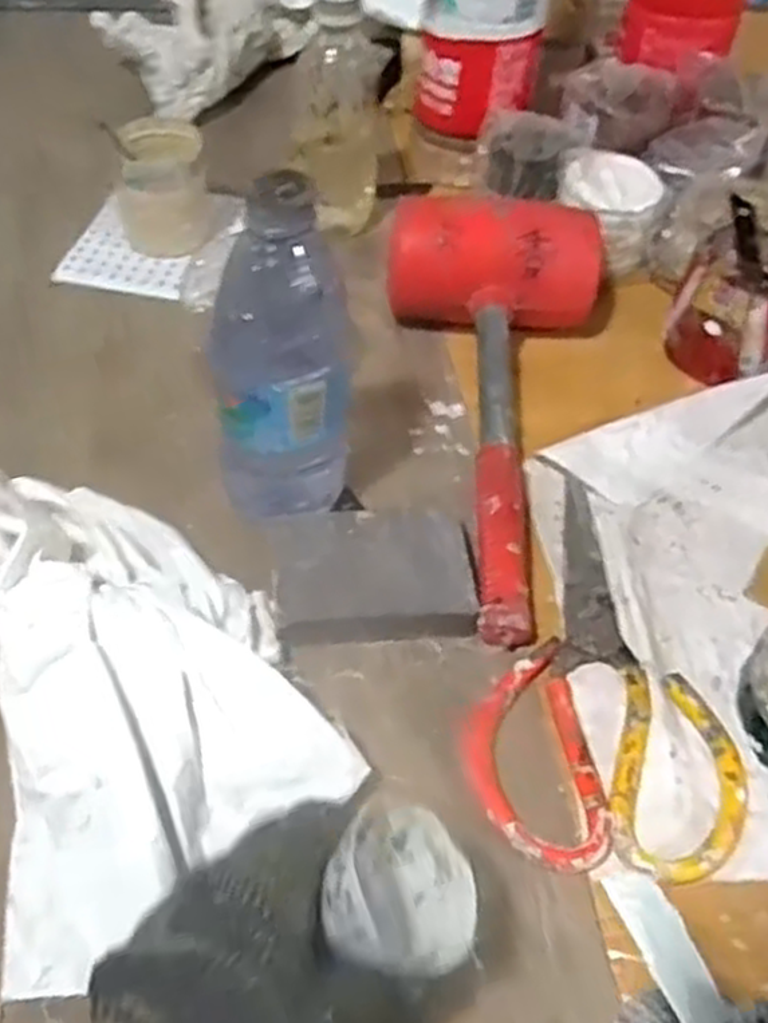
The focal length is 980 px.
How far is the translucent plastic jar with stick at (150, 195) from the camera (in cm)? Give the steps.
Edges: (150, 116), (174, 257)
Real size: about 10.1 cm
Apparent size = sqrt((174 - 150)^2 + (257 - 116)^2) = 143 px
Depth = focal length * real size / apparent size = 980 * 10.1 / 143 = 69.2 cm
